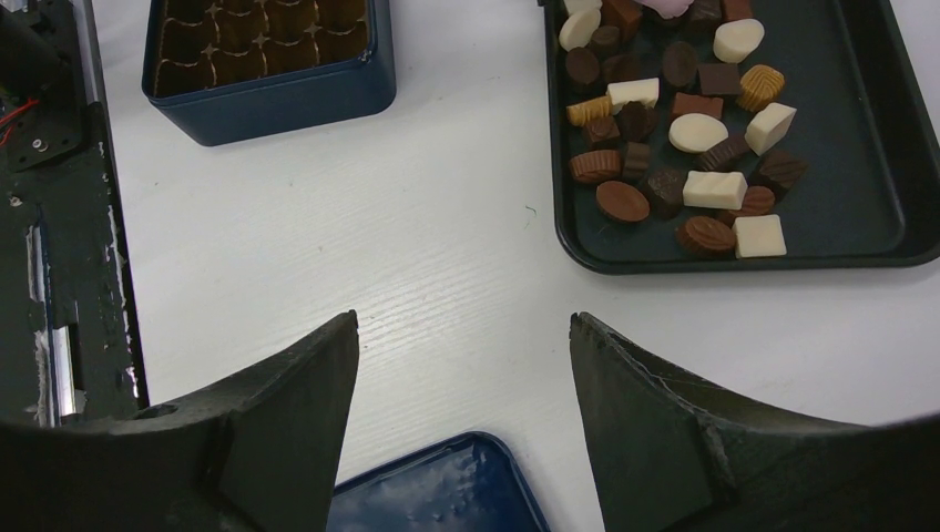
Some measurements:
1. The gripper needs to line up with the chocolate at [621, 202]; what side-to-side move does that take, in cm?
Probably 10.5 cm to the right.
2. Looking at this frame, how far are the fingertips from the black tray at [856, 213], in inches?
12.3 in, roughly.
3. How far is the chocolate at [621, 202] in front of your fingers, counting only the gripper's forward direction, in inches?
I'd say 6.1 in.
